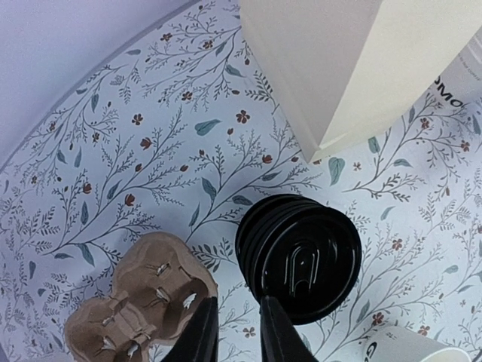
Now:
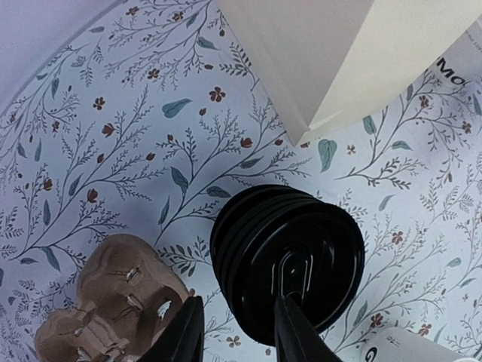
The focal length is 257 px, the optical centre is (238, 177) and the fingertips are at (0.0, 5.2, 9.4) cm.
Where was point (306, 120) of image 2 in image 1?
[317, 140]
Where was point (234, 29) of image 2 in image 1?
[258, 58]
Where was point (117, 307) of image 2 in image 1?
[148, 297]
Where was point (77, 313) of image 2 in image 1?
[110, 301]
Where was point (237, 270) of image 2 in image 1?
[257, 262]
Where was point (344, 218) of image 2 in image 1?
[345, 219]
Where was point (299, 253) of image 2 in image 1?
[307, 248]
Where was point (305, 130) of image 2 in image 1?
[316, 149]
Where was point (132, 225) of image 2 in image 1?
[165, 226]
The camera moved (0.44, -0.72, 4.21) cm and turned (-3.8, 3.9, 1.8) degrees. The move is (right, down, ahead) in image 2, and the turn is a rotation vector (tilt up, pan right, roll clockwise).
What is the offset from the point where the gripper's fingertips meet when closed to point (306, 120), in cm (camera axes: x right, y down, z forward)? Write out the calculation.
Match in image 1: (317, 140)
Lens distortion: small
With the camera's turn undone = (317, 140) rotated by (3.8, -3.9, -1.8) degrees = (298, 121)
Shift in x = 298 - 306 = -8 px, too small to triangulate
Depth ≈ 17.9 cm
Right of the camera ≈ 4.9 cm
Down from the camera ≈ -4.1 cm
From the fingertips = (right, down, depth) - fingertips = (4.9, -4.1, 17.9) - (0.0, 5.2, 9.4) = (4.9, -9.3, 8.5) cm
Between the fingers? no
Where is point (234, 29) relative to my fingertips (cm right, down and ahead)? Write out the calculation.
Match in image 1: (258, 58)
Lens distortion: too large to triangulate
Depth ≈ 25.3 cm
Right of the camera ≈ -0.5 cm
Down from the camera ≈ -16.4 cm
From the fingertips = (right, down, depth) - fingertips = (-0.5, -16.4, 25.3) - (0.0, 5.2, 9.4) = (-0.5, -21.6, 15.9) cm
Between the fingers? no
